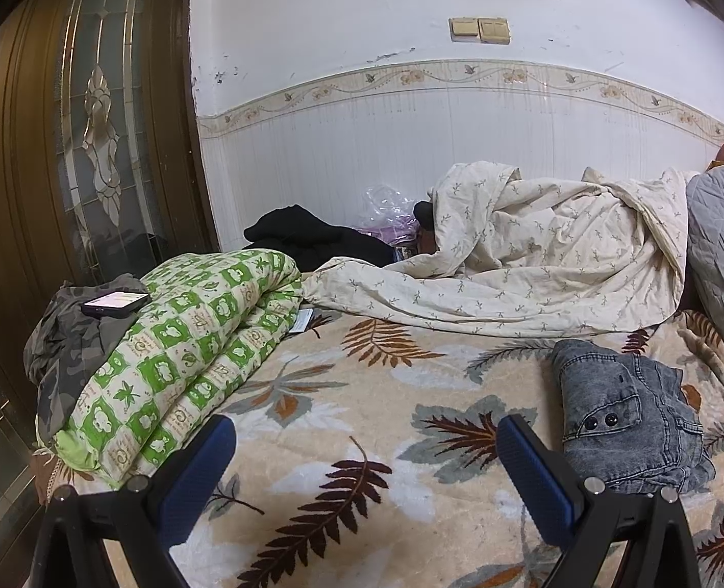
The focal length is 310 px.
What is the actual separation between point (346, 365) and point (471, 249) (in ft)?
1.032

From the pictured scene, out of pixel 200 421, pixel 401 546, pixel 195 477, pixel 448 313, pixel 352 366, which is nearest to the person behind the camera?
pixel 195 477

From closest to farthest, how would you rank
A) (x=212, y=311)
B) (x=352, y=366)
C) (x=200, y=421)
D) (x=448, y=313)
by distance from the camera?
(x=200, y=421)
(x=212, y=311)
(x=352, y=366)
(x=448, y=313)

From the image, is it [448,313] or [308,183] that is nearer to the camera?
[448,313]

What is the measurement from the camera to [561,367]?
0.324 m

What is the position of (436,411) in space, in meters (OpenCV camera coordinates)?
(0.089, 0.138, 0.346)

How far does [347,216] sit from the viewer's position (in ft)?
3.320

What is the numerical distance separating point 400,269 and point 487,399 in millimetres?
317

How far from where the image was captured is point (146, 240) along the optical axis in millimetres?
846

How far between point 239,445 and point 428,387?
0.244m

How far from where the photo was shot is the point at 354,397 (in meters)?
0.374

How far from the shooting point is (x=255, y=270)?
45.3cm

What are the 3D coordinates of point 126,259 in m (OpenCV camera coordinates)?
(-0.732, -0.129, 0.776)

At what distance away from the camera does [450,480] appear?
255 mm

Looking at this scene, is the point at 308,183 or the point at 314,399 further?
the point at 308,183

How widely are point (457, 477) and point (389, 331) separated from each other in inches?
11.13

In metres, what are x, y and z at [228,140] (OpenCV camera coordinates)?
(-0.507, -0.603, 1.031)

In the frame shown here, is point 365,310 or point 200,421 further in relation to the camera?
point 365,310

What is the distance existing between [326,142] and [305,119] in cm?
11.2

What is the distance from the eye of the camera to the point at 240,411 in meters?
0.356

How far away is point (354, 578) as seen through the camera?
6.68 inches

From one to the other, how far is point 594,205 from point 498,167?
0.230 meters

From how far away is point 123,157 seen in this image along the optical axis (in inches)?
27.80
